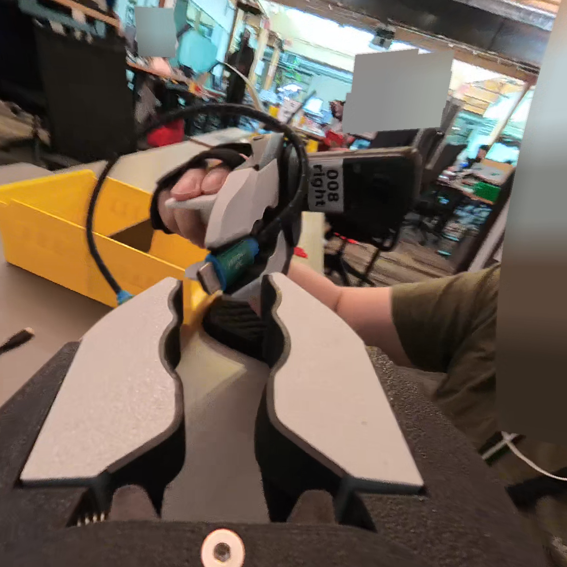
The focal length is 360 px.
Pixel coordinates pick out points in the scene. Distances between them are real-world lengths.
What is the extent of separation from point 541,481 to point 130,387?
0.342 meters

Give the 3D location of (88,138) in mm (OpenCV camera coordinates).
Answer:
(-799, -583, 1378)

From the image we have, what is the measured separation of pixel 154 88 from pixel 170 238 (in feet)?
17.448

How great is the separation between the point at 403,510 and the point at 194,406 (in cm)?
33.8

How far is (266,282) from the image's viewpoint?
12.2cm

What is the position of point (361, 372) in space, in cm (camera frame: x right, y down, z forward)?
(1.8, 2.2, 8.8)

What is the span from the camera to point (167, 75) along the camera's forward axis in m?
3.862

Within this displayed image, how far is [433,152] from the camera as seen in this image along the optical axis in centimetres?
191.4

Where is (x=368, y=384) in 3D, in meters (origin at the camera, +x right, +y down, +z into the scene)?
(0.019, 0.024, 0.085)

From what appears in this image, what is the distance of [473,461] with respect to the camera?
0.071 metres

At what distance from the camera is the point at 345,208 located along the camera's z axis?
28.5 cm

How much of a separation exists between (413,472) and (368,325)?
0.415m

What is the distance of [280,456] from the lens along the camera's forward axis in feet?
0.227

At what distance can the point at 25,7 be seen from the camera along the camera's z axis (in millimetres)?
1844

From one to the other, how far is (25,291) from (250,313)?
307 millimetres

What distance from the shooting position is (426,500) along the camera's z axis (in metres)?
0.063

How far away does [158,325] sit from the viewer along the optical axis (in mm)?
95
